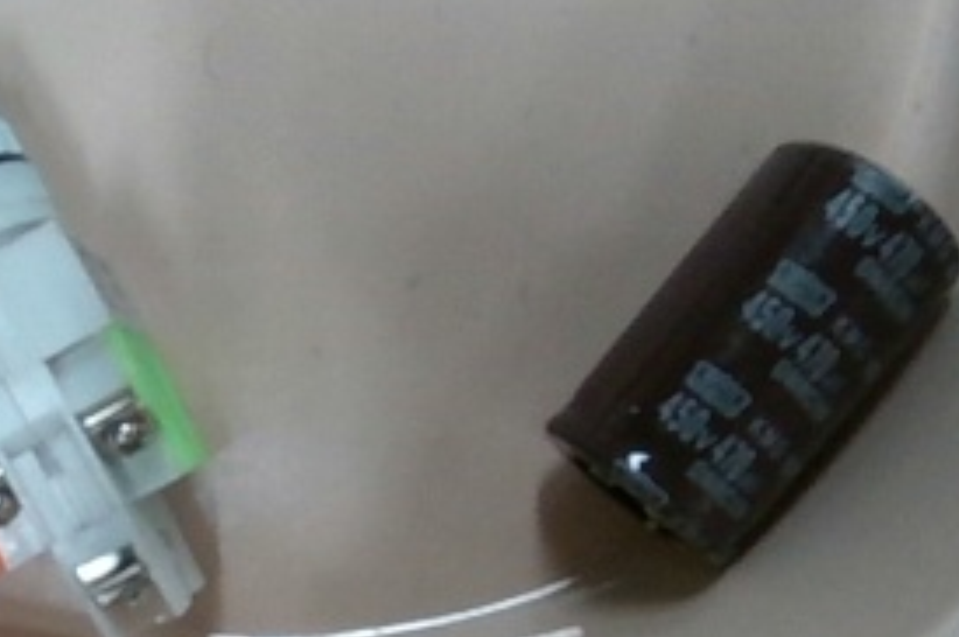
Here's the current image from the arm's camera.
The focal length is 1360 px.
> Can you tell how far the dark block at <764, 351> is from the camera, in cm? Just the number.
19
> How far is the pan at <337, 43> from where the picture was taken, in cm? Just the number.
20
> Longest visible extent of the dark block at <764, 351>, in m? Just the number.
0.06
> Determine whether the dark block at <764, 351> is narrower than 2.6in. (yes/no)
yes
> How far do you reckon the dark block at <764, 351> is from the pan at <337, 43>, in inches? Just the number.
3
